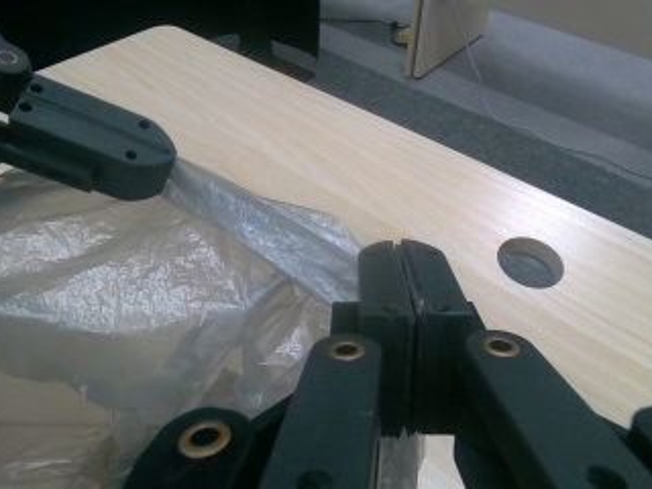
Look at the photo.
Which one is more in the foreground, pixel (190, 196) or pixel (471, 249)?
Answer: pixel (190, 196)
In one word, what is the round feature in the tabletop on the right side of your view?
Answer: Hole
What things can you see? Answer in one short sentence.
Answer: I can see black grippers, a clear plastic bag, a wooden table with a round hole, a grey floor and a thin cable.
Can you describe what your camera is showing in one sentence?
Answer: Two black grippers are holding a translucent plastic bag over a light wooden table with a round hole in it.
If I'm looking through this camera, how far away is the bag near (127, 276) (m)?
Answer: 0.13 meters
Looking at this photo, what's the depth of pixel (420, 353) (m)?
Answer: 0.08 meters
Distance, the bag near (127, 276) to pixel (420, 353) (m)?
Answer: 0.09 meters
